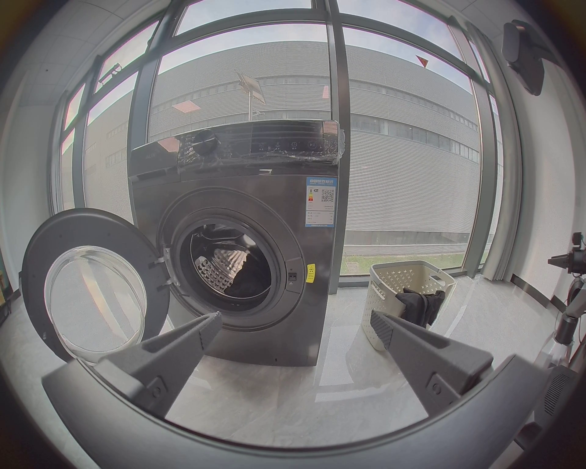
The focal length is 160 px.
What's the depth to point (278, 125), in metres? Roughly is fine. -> 0.30
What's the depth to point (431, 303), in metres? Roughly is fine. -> 0.44
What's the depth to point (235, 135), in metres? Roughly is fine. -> 0.30
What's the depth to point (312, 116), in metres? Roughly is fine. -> 0.84
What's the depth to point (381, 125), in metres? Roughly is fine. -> 0.83
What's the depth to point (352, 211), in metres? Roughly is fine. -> 1.02
